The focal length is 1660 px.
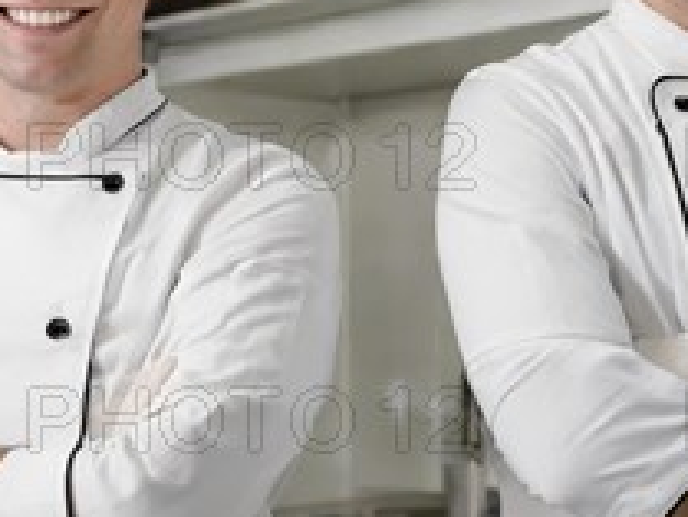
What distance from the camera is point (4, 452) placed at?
1.21 m

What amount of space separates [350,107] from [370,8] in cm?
65

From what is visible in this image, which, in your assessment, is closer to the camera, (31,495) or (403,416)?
(31,495)

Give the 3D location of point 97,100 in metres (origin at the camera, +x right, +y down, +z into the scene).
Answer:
(-0.20, -0.13, 1.34)

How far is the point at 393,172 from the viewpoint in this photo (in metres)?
3.50

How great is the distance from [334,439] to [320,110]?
71cm

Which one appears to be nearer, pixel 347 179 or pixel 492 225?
pixel 492 225

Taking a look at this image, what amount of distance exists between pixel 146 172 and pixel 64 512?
0.99ft

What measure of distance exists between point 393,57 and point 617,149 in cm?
162

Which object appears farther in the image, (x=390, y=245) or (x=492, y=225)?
(x=390, y=245)

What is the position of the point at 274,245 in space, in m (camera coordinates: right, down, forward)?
(-0.05, -0.01, 1.28)

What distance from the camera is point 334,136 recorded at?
3590 millimetres

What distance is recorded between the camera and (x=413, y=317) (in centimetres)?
345

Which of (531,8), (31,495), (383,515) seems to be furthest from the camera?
(383,515)

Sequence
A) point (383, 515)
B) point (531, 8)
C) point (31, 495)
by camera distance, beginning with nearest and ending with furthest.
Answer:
point (31, 495) → point (531, 8) → point (383, 515)

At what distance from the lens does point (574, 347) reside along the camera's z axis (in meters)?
1.26

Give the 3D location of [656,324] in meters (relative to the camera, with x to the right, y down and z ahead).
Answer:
(0.26, 0.05, 1.36)

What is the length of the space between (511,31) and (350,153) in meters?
0.92

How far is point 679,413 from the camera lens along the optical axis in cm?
124

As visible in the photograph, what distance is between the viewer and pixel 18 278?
4.24 ft

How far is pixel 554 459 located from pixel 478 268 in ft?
0.56

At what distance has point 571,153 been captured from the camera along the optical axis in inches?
54.7

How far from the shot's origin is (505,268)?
4.31 feet
